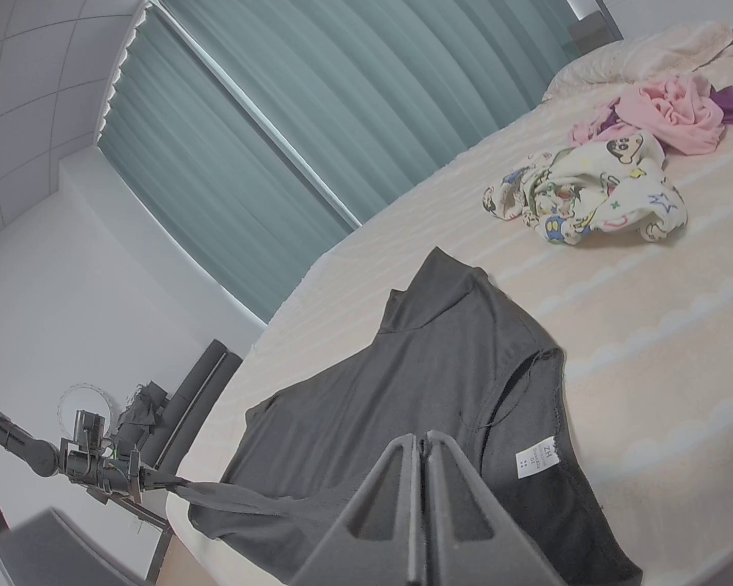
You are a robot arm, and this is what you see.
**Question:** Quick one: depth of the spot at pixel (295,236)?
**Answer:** 2.07 m

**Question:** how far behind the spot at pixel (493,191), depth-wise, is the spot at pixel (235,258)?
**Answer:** 2.00 m

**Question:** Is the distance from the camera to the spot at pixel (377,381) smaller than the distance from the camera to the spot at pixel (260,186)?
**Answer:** yep

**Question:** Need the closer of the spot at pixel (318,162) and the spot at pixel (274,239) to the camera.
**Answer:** the spot at pixel (318,162)

